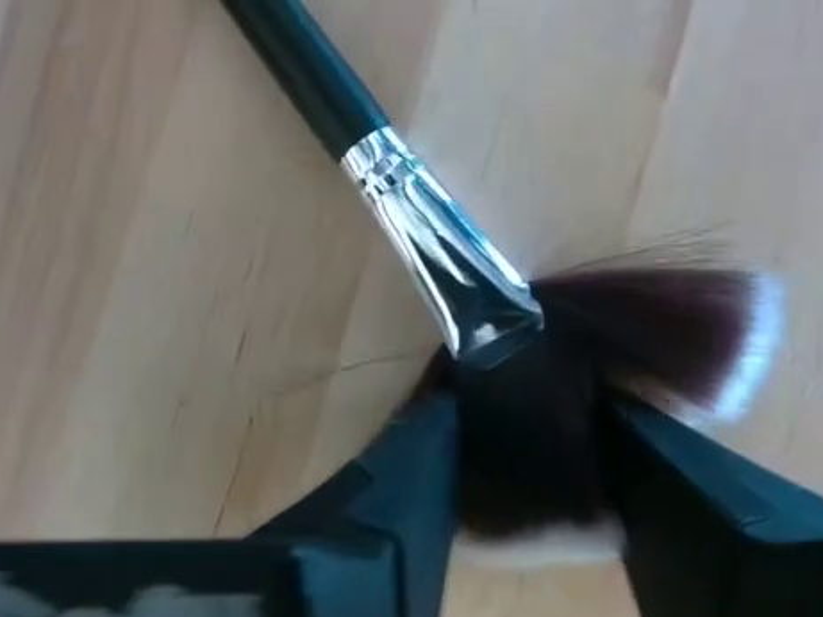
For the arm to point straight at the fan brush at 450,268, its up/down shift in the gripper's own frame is 1.2 inches up.
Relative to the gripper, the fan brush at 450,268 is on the left.
